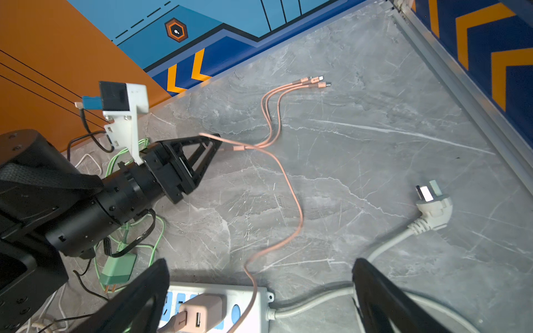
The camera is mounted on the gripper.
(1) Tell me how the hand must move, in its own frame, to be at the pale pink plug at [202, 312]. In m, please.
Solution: left: 0.068; down: 0.152; forward: 0.057
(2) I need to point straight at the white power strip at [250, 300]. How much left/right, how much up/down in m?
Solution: left: 0.014; down: 0.171
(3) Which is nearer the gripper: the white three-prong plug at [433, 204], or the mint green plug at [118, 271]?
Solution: white three-prong plug
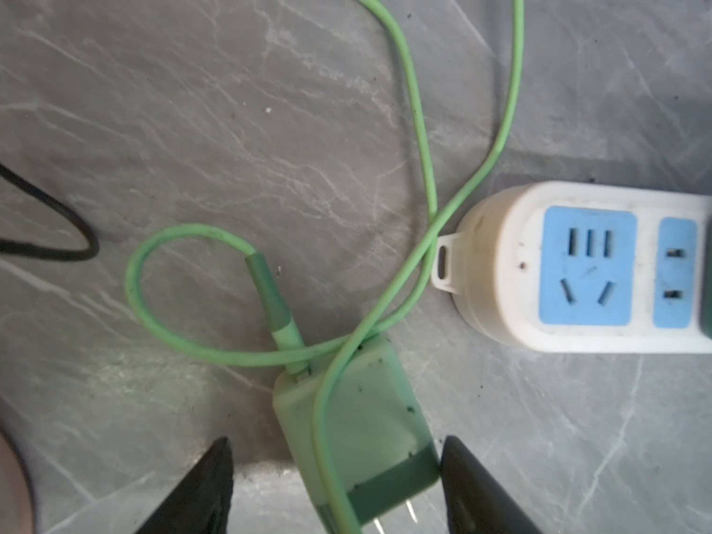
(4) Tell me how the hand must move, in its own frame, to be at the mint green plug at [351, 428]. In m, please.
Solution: right: 0.003; up: 0.009; forward: 0.001
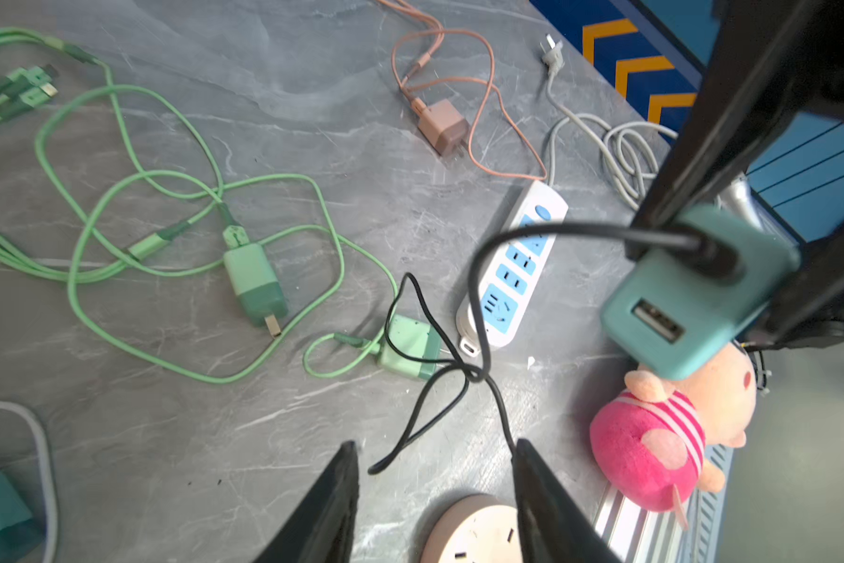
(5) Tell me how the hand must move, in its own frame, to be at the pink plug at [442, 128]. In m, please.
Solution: right: 0.003; up: 0.068; forward: 0.308
